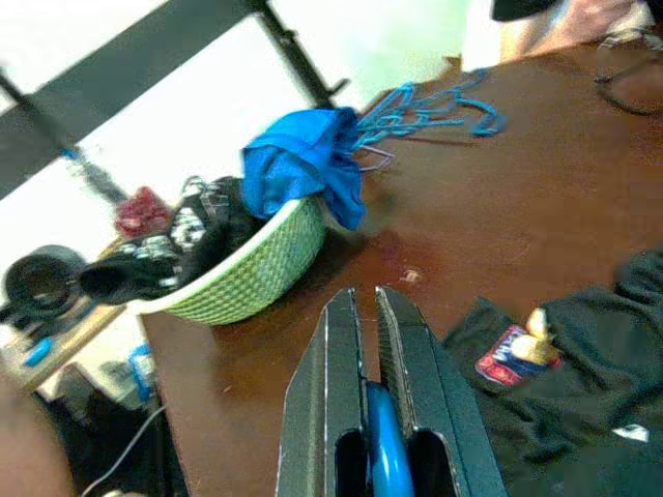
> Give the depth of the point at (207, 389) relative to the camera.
~438 mm
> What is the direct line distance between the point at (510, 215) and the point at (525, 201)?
~19 mm
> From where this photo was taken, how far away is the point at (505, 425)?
~216 mm
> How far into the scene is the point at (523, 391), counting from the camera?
~222 mm
